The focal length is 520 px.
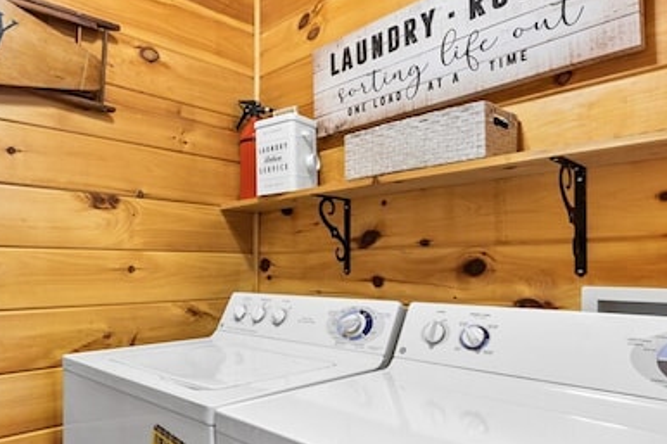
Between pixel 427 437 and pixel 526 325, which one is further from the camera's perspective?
pixel 526 325

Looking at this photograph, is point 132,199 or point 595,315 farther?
point 132,199

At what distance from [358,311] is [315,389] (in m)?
0.37

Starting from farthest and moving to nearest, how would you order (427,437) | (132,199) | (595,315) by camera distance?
1. (132,199)
2. (595,315)
3. (427,437)

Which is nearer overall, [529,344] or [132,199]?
[529,344]

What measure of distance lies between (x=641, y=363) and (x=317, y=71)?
1215 millimetres

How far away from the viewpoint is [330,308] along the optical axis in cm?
136

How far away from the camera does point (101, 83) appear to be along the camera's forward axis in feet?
4.75

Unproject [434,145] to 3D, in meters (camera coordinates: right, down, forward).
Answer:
(0.22, -0.17, 1.23)

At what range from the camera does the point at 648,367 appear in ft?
2.97

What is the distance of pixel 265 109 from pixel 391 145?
66 centimetres

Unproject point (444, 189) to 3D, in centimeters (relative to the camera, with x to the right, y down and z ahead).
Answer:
(29, -8, 144)

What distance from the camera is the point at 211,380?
99 centimetres

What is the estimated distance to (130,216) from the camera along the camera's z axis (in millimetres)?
1495

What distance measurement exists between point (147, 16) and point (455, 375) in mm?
1369

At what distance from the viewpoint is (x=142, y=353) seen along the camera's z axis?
4.18 ft

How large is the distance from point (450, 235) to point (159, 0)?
115 centimetres

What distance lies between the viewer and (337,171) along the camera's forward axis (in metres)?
1.68

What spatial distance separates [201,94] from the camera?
5.75ft

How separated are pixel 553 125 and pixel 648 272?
0.38 metres

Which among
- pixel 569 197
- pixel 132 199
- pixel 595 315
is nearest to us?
pixel 595 315

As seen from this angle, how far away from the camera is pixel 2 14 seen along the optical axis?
4.07 feet

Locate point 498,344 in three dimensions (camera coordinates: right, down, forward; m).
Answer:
(0.32, 0.24, 1.06)
